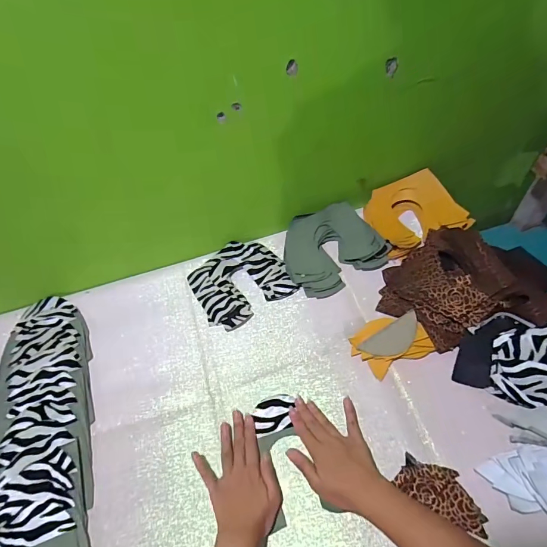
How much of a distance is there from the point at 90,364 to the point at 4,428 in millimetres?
140

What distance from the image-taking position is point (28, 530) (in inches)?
18.50

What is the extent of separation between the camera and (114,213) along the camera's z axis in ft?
2.18

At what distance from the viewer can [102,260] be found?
0.68m

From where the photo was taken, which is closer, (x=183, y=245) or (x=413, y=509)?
(x=413, y=509)

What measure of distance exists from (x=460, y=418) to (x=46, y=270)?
70.5cm

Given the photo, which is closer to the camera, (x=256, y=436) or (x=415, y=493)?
(x=415, y=493)

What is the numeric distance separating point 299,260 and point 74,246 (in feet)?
1.31

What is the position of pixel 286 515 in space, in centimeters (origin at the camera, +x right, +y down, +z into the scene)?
(1.7, 30.0, 45.9)

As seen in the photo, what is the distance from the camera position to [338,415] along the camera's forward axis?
1.699 ft

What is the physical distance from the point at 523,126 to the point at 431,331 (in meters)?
0.42

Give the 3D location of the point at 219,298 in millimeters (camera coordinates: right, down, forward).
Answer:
(-94, 44, 647)

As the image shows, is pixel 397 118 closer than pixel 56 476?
No

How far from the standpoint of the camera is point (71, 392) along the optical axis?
0.57m

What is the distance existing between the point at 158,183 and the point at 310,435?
1.625 ft

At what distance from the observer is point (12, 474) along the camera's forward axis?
0.51 metres

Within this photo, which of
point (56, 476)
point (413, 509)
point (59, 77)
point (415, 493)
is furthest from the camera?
point (59, 77)

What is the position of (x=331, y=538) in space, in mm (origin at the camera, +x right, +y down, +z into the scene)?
(70, 317, 444)

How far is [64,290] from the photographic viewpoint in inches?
27.08

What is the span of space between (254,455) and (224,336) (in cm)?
18.8

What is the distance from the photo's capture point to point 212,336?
611 mm

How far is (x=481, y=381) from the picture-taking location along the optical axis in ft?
1.67

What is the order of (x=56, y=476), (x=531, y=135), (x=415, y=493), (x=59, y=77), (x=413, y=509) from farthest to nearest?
(x=531, y=135) → (x=59, y=77) → (x=56, y=476) → (x=415, y=493) → (x=413, y=509)
